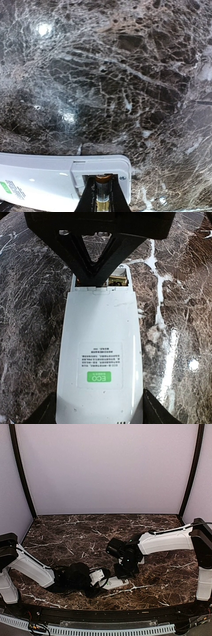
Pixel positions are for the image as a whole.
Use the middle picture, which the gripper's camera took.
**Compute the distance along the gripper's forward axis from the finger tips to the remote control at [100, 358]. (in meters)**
0.013 m

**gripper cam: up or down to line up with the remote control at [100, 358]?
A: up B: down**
A

